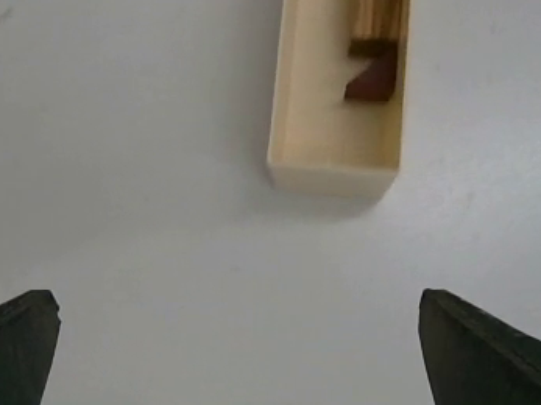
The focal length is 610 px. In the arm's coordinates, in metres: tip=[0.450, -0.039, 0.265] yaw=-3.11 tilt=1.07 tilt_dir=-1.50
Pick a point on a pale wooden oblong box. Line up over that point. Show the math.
Pale wooden oblong box: pixel (334, 145)
Where the gripper would land: (281, 328)
Offset right in the image: about 0.038 m
Offset up in the image: about 0.119 m
Image right, in the arm's axes = (cos(yaw), sin(yaw)) = (cos(-3.11), sin(-3.11)) = (-1.000, -0.032)
Image up, in the arm's axes = (-sin(yaw), cos(yaw)) = (0.032, -1.000)
Move = offset right * image right + offset up * image up = 0.038 * (-1.000, -0.032) + 0.119 * (0.032, -1.000) = (-0.034, -0.120) m
Goal = tip + move = (0.450, -0.039) + (-0.034, -0.120) = (0.416, -0.159) m
Length of the move = sqrt((-0.034)^2 + (-0.120)^2) = 0.125 m
Lined up already (within 0.02 m)? 0.125 >= 0.02, so no
